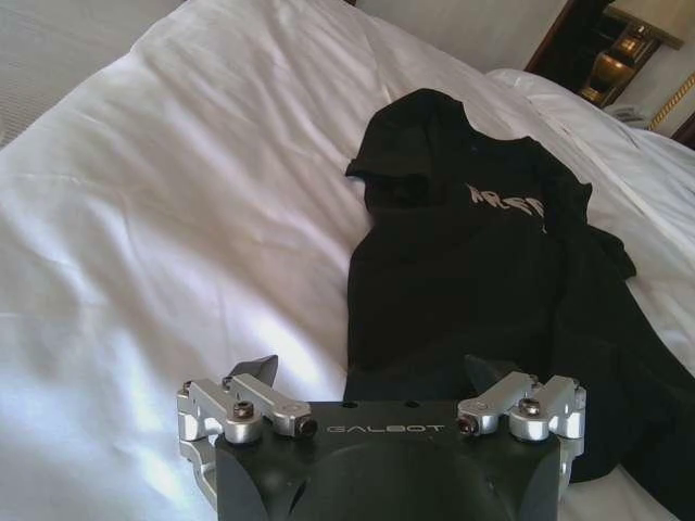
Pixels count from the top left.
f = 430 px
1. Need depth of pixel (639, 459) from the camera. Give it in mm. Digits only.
347
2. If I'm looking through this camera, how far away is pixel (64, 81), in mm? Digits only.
727
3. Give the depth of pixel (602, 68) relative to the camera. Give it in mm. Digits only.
2330
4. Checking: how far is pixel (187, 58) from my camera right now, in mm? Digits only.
560
